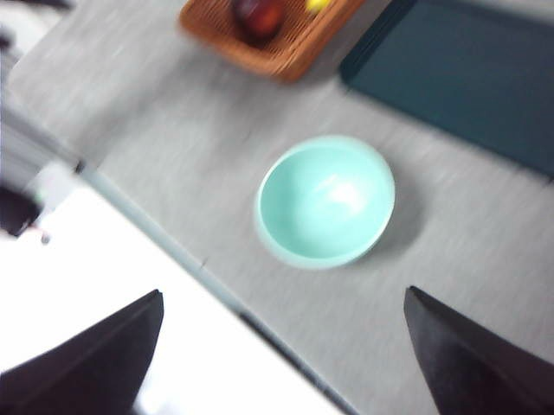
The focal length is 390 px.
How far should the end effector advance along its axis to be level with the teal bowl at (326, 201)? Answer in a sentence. Along where the gripper points, the separation between its tips and the teal bowl is 26.2 centimetres.
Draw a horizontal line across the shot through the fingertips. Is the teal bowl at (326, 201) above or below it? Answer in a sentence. In the shot, the teal bowl at (326, 201) is above the fingertips.
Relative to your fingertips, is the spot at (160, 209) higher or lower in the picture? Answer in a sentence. In the picture, the spot at (160, 209) appears higher than the fingertips.
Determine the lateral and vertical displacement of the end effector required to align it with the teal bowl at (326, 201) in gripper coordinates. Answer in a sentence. The in-plane displacement from the gripper axis to the teal bowl at (326, 201) amounts to 4.3 centimetres right and 6.4 centimetres down.
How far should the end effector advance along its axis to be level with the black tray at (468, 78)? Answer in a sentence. Along where the gripper points, the separation between its tips and the black tray is 30.5 centimetres.
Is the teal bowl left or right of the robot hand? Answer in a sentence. Measured against the claw, the teal bowl lies right.
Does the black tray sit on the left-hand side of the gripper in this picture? no
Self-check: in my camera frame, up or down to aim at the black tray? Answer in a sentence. The gripper, to aim squarely at the black tray, must move in the image up.
